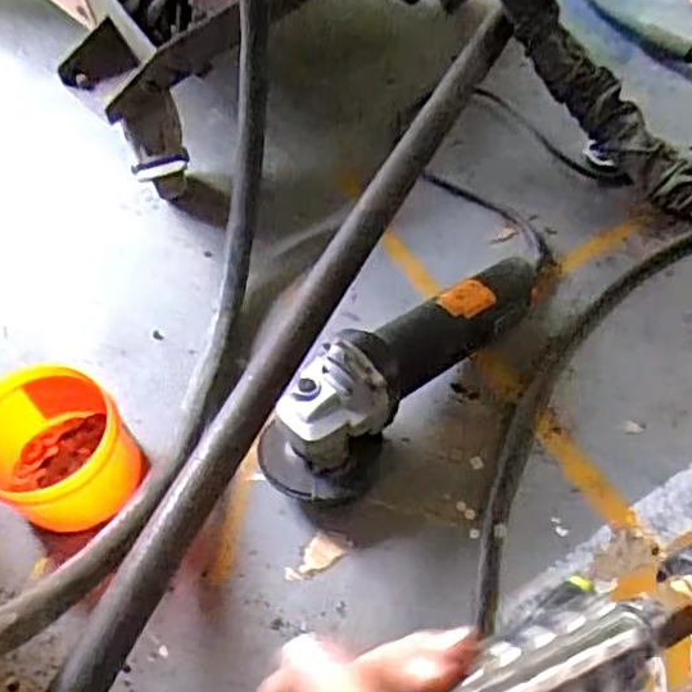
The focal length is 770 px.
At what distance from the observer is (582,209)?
29.11 inches

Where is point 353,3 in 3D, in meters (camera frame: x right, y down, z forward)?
(0.010, -0.312, 0.770)

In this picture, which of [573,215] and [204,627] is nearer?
[204,627]

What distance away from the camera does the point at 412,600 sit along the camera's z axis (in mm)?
553

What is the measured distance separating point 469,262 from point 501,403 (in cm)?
15.7

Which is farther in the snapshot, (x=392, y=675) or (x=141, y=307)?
(x=141, y=307)

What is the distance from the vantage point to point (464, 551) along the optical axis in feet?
1.864

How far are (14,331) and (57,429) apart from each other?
4.93 inches

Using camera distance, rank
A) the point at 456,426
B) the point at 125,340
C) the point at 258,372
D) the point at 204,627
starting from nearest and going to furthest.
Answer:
the point at 258,372 → the point at 204,627 → the point at 456,426 → the point at 125,340

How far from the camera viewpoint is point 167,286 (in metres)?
0.720

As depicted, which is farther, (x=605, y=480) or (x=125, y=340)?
(x=125, y=340)

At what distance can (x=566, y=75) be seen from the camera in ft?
2.327

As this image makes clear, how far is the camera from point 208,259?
73.5cm

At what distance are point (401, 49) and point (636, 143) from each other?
0.307 meters

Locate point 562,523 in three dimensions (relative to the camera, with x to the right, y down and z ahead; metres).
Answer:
(0.169, 0.139, 0.575)

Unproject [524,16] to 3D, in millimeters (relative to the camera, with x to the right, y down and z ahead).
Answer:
(146, -261, 660)

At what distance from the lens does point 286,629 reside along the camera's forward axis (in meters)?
0.547

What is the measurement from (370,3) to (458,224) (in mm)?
219

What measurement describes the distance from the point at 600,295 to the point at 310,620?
370 millimetres

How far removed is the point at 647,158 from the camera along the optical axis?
0.701 metres

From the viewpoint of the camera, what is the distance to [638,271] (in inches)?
26.73

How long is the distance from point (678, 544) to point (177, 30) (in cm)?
57.8

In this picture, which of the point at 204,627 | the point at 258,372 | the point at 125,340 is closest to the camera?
the point at 258,372
